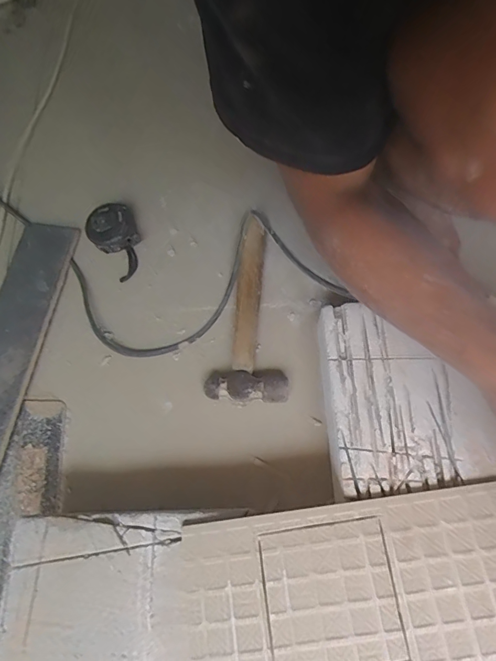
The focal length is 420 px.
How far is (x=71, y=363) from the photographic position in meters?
0.522

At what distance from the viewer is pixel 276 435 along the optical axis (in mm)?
492

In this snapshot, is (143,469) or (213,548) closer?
(213,548)

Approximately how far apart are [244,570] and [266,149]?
1.161 ft

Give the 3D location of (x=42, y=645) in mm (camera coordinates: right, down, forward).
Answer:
(-175, 268, 359)

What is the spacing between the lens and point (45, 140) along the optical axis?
0.690 meters

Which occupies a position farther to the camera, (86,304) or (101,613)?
(86,304)

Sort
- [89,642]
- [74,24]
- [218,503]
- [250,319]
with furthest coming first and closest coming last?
[74,24]
[250,319]
[218,503]
[89,642]

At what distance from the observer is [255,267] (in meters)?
0.547

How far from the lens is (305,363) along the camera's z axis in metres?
0.516

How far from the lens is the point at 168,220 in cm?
59.8

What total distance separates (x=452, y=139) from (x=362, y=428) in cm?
28.1

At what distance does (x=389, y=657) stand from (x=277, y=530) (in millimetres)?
128

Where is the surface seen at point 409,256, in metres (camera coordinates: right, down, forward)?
(0.122, -0.056, 0.319)

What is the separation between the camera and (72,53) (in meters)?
0.745

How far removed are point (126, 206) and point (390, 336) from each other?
40.3 centimetres

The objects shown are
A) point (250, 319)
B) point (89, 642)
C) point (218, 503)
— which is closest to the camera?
point (89, 642)

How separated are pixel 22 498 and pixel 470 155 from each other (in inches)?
20.53

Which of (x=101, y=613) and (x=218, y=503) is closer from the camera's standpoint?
(x=101, y=613)

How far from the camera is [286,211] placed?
0.595 metres

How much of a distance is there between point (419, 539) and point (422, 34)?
0.375 meters

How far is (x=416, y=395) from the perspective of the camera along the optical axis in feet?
1.403

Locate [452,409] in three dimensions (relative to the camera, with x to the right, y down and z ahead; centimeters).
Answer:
(20.5, 7.9, 42.1)
